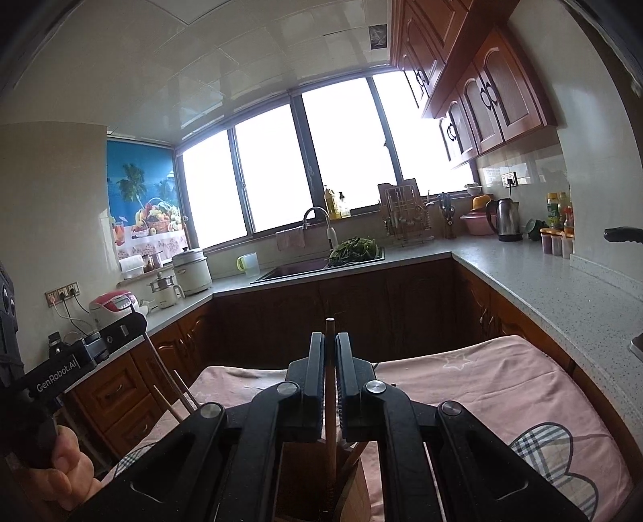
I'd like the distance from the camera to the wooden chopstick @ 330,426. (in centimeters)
10.5 cm.
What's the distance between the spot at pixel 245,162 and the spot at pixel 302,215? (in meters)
0.749 m.
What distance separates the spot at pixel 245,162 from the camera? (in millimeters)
1991 mm.
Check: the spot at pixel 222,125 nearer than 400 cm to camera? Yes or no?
Yes.
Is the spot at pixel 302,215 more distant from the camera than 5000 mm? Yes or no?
No.
